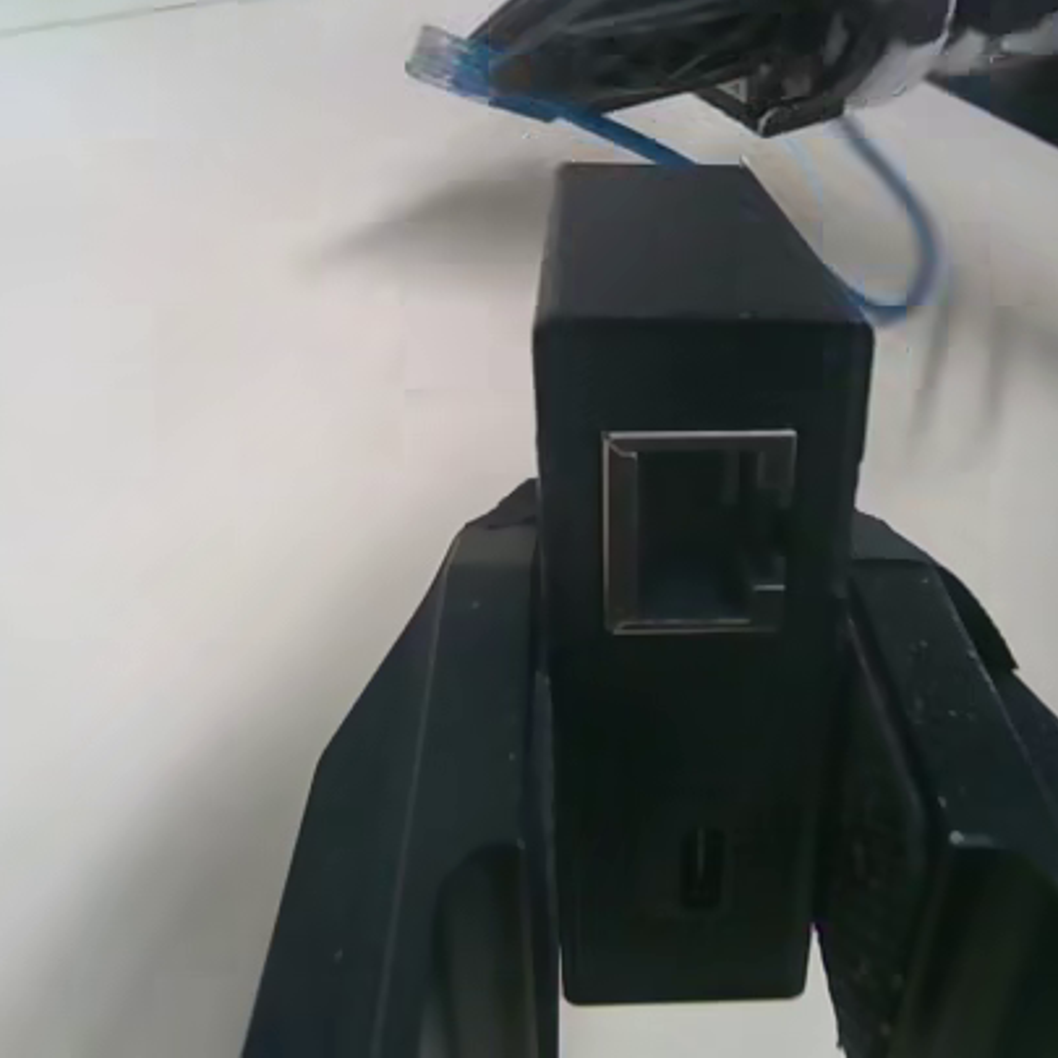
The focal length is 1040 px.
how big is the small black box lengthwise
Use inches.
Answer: 2.9 inches.
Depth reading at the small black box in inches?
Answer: 2.6 inches.
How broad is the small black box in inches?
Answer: 0.8 inches.
